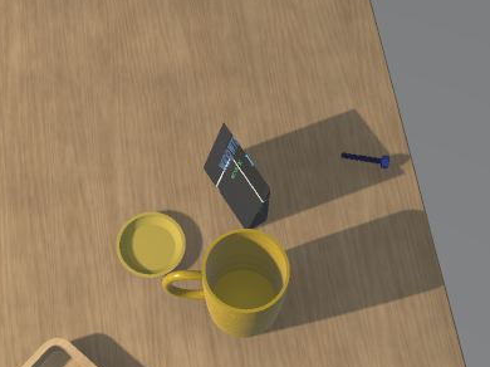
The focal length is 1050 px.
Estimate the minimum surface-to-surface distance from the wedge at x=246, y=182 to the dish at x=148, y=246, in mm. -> 63
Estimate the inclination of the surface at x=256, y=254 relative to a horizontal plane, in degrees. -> 87
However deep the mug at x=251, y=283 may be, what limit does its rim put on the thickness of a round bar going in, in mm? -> 82
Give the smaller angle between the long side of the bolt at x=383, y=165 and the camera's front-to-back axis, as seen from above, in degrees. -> 84
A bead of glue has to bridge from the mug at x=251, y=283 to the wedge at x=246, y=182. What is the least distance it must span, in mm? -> 43
